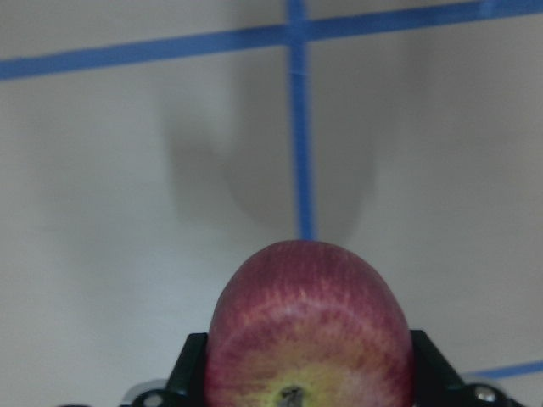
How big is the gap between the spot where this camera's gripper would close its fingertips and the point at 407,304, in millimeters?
129

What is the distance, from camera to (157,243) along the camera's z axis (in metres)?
0.235

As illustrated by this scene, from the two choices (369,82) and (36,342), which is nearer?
(369,82)

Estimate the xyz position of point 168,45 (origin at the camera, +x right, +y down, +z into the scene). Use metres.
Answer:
(-0.054, -0.082, 0.203)

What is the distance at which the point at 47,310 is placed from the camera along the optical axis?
241 millimetres

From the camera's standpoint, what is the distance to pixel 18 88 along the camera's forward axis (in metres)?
0.202

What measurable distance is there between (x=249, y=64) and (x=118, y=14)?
0.069 meters

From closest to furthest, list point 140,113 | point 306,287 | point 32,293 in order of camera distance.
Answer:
point 306,287
point 140,113
point 32,293

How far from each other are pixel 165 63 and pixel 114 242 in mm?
106

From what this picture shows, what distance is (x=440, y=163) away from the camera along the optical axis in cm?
23.5

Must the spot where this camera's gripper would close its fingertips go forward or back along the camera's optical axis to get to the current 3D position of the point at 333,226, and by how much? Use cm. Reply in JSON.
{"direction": "forward", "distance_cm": 8.2}

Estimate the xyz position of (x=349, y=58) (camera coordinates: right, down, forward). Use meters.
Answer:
(0.041, -0.079, 0.213)

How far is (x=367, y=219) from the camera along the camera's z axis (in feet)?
0.795

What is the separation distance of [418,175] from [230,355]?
0.548 feet

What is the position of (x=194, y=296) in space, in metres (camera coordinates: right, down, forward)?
(-0.050, 0.057, 0.248)

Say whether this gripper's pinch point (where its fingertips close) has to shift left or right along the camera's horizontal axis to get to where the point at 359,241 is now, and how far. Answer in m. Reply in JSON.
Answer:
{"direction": "right", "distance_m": 0.041}

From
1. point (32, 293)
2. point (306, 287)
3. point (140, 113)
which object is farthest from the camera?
point (32, 293)

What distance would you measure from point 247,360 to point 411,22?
0.625 feet

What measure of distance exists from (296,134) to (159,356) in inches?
6.65

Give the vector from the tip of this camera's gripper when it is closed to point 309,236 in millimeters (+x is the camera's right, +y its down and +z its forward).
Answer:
(9, -38, 81)

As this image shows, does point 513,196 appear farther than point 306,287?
Yes

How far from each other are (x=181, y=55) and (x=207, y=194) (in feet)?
0.250

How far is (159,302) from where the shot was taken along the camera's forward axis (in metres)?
0.247

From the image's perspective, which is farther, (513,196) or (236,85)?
(513,196)

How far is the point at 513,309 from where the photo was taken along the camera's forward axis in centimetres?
27.3

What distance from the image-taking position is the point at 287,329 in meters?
0.114

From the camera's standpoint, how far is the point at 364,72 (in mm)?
216
